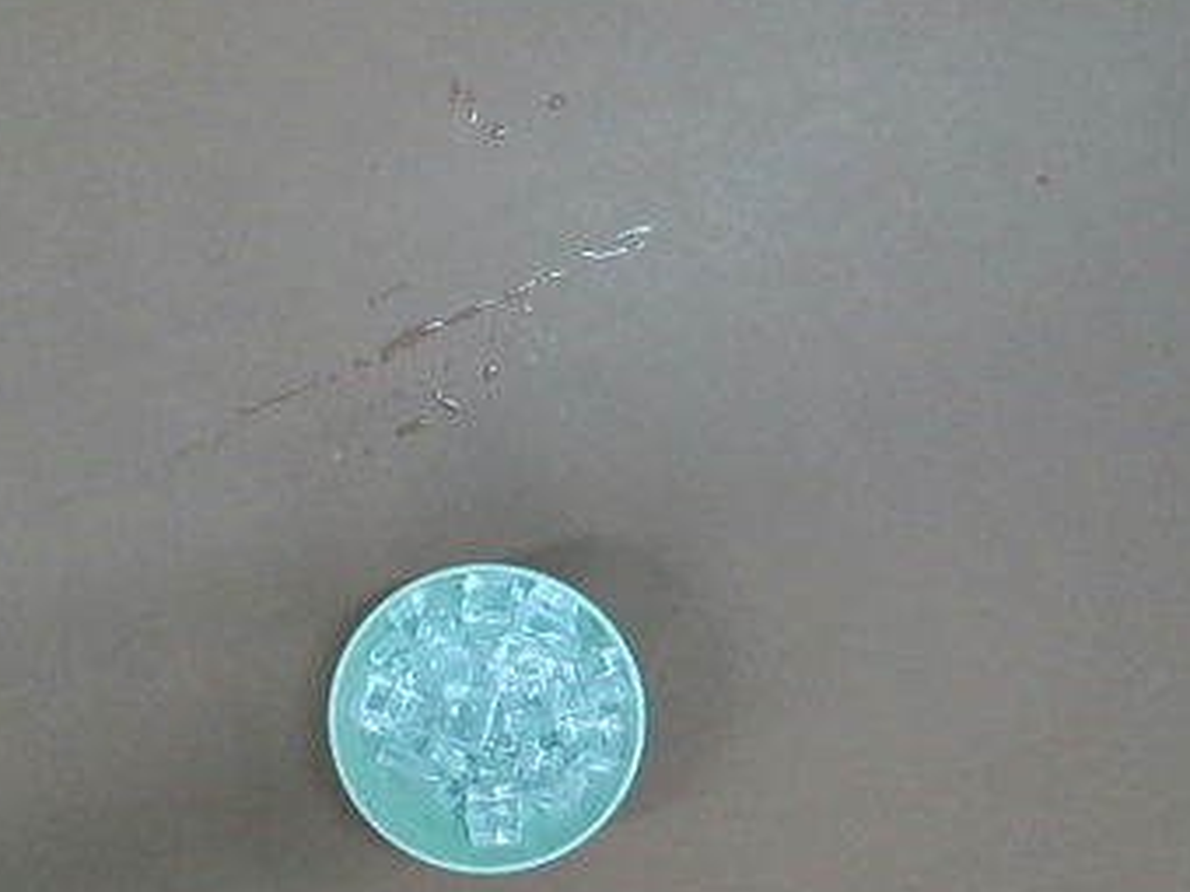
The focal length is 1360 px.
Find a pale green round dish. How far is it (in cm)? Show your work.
Pixel: (400, 813)
Opposite edges: (330, 718), (645, 718)
Size in the image = 645 - 330 = 315 px
Actual size ~ 13.5 cm
Depth = focal length * actual size / size in the image = 1360 * 13.5 / 315 = 58.3 cm
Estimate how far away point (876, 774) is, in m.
0.633
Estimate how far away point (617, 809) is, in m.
0.632
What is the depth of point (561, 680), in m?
0.591
